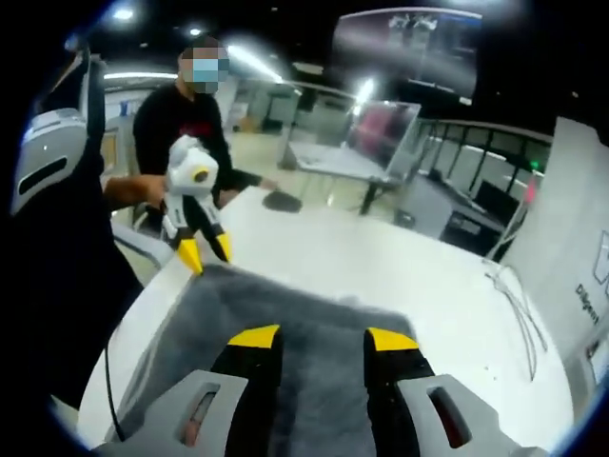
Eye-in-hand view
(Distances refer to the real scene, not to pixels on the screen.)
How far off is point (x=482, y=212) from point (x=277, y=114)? approximately 399 cm
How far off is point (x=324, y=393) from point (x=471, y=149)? approximately 483 cm
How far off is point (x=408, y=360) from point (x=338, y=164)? approximately 55 cm
